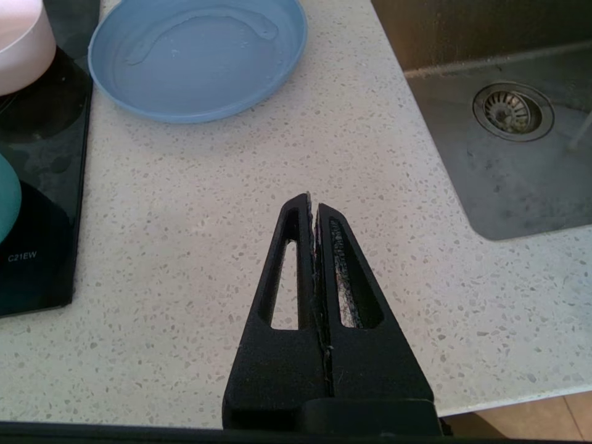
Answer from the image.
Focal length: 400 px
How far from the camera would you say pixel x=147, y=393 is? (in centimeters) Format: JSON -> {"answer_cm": 25.1}
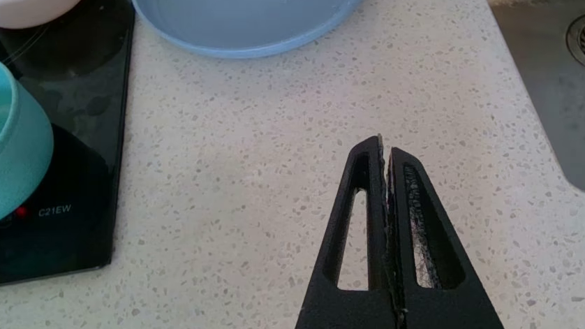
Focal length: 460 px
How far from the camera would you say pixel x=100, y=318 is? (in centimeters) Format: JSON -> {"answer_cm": 28.4}
